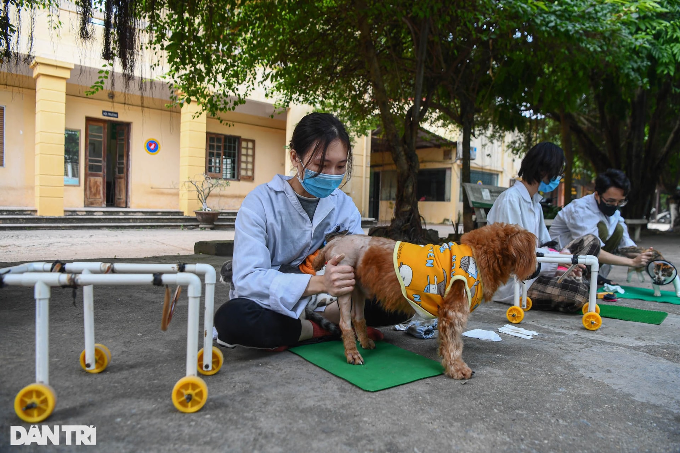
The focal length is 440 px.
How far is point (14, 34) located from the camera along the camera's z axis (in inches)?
136

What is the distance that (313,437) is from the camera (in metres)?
1.62

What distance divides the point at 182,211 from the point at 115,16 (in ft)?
37.1

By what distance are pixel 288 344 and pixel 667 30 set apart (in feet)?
29.0

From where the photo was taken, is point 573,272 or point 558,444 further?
point 573,272

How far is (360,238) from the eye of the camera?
243 cm

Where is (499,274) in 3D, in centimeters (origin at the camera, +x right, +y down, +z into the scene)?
(86, 26, 240)

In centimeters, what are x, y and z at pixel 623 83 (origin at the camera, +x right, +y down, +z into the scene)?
(511, -258, 802)

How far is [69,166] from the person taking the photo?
512 inches

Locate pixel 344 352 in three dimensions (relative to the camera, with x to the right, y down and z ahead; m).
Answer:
(0.02, 0.71, 2.49)

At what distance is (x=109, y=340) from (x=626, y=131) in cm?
1572

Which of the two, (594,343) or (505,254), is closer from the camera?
(505,254)

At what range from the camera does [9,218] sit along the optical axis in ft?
35.6

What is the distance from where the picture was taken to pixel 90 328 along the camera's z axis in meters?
2.04

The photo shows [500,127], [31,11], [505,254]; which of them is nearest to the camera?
[505,254]

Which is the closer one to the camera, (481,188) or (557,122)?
(481,188)

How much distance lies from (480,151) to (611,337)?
20764 mm

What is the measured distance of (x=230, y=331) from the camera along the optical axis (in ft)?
7.50

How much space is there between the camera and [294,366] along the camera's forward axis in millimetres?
2332

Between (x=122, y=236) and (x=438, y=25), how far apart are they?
7.77 metres

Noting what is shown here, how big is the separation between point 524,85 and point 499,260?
285 inches

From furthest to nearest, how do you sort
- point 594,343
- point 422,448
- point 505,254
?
1. point 594,343
2. point 505,254
3. point 422,448

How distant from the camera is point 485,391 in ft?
6.86
